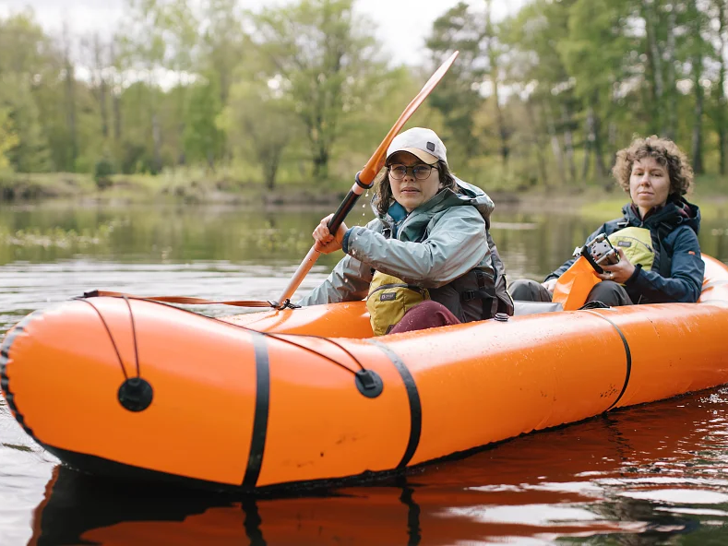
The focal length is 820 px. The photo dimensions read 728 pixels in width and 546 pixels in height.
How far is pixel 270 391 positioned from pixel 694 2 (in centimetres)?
2688

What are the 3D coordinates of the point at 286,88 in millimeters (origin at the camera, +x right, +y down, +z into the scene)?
(-3093, -7386, 32922)

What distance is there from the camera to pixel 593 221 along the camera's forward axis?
21.2 m

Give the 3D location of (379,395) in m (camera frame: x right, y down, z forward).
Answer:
(0.06, 0.45, 3.01)

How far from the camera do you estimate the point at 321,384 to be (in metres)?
2.92

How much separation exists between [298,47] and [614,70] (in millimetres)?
12631

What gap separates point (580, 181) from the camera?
32.4 meters

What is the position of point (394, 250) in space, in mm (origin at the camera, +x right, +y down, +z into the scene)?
(129, -95, 3471)

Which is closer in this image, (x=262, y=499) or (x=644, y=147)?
(x=262, y=499)

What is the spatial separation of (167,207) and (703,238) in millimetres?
19982

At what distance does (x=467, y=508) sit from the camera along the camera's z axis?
2.91 metres

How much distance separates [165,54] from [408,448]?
125 feet

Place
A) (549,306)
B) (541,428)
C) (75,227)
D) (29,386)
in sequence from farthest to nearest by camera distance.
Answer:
(75,227) → (549,306) → (541,428) → (29,386)

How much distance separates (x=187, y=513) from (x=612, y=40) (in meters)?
28.2

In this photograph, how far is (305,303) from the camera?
4661mm

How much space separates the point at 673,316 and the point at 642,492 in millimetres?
1660

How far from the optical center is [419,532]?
269 cm

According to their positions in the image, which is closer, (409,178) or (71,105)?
(409,178)

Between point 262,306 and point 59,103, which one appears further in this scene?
point 59,103

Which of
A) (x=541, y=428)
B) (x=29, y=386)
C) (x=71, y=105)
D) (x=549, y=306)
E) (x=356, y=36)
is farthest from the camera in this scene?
(x=71, y=105)

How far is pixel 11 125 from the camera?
34.5 metres

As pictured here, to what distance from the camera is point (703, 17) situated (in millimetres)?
25510

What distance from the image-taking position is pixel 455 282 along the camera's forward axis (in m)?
3.86
